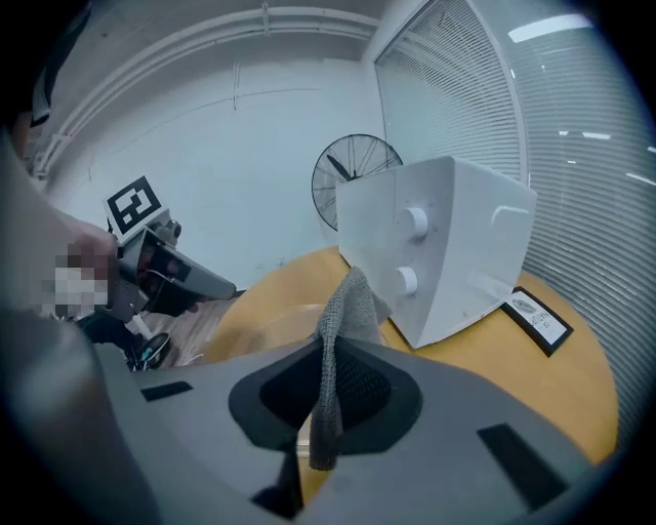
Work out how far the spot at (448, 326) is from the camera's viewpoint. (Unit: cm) From the lens, the spot at (448, 326) is about 19 centimetres away.
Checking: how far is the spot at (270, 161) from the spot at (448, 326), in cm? The segment joining the spot at (270, 161) and the spot at (448, 326) has a length of 159 centimetres.
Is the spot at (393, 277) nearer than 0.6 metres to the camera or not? Yes.
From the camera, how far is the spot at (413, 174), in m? From the lens, the spot at (413, 174) is about 0.15 metres away.
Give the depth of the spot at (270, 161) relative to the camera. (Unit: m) Measured from the camera, the spot at (270, 161) is 1.20 metres away.
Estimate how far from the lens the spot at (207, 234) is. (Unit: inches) The z-distance from the camera to the spot at (207, 234) is 52 inches.
